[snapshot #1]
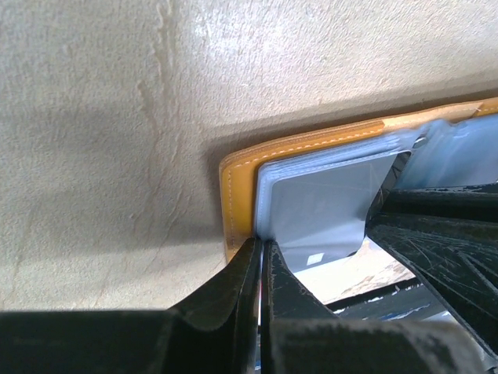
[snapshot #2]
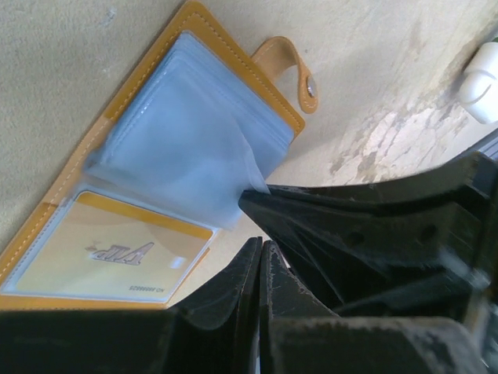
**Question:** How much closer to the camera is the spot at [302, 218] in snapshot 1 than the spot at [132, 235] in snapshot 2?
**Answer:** 1.5in.

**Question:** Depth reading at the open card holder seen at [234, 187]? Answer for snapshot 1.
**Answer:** ~4.5in.

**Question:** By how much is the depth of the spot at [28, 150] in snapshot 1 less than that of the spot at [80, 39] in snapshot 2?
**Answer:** 1.3in.

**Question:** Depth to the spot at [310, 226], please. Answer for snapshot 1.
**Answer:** ~5.7in.

